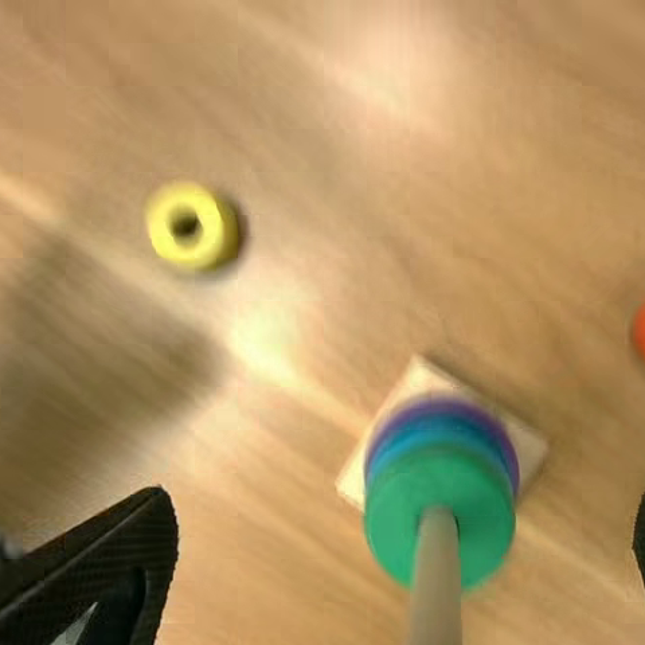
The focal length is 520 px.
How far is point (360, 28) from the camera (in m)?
0.29
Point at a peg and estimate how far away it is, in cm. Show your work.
Location: (437, 577)
Edges: (415, 575), (460, 575)
Size in pixels = 460 - 415 = 45 px
Actual size: about 1.3 cm
Depth = focal length * actual size / size in pixels = 520 * 1.3 / 45 = 15.0 cm
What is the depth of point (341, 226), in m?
0.30
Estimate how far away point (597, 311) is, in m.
0.29
